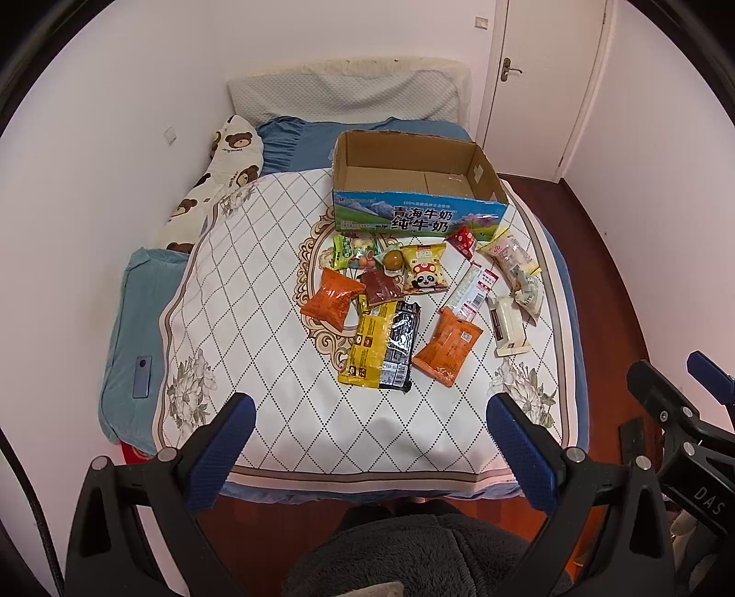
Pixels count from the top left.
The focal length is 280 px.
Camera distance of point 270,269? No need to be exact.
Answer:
0.48 metres
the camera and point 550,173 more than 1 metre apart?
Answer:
yep
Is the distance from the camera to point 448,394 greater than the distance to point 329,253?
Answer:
nope
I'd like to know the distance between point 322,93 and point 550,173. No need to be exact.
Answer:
1.91 metres
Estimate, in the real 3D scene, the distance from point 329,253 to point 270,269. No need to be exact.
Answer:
0.11 metres
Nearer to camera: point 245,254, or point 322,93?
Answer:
point 245,254
